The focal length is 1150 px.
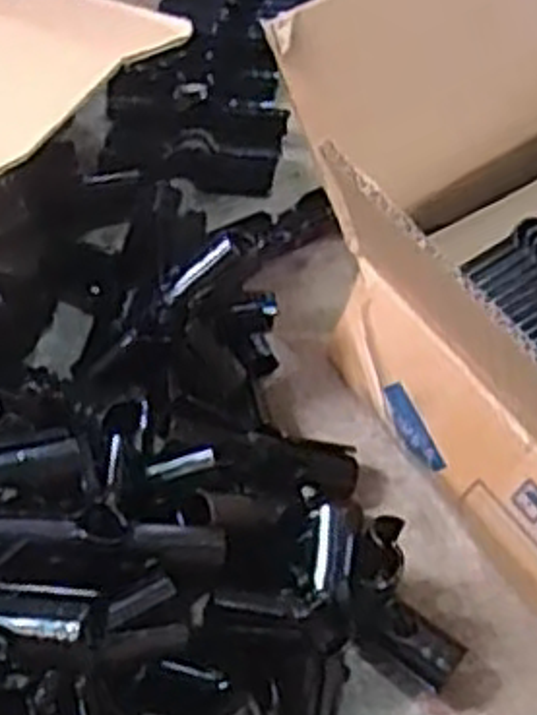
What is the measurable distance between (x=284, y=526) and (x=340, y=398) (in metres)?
0.148

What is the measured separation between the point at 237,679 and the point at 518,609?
0.180 meters

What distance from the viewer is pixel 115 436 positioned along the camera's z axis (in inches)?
25.47

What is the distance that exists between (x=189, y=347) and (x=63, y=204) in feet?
0.563

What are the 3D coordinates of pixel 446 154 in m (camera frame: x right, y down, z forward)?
(0.109, -0.125, 0.709)

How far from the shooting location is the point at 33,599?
0.510 meters

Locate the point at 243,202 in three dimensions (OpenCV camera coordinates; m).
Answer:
(-0.019, -0.116, 0.852)

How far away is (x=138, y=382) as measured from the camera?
0.713 m

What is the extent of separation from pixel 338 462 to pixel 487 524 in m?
0.109

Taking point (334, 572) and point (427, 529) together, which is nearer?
point (334, 572)

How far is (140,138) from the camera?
84.6 cm

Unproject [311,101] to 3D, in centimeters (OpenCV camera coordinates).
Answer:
(2.4, -14.8, 66.1)

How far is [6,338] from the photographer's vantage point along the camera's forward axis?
2.519 feet

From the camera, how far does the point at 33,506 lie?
1.944ft

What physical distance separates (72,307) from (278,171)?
19.8 centimetres

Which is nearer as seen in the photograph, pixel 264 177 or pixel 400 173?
pixel 400 173

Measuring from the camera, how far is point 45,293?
77.6cm

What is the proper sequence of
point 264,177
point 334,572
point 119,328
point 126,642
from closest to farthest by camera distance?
point 126,642
point 334,572
point 119,328
point 264,177

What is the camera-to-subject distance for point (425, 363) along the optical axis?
0.664m

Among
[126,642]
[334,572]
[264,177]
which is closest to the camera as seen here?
[126,642]

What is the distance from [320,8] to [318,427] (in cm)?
26.6

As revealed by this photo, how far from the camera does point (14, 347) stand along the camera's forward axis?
2.507 ft

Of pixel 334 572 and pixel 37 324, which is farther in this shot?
pixel 37 324
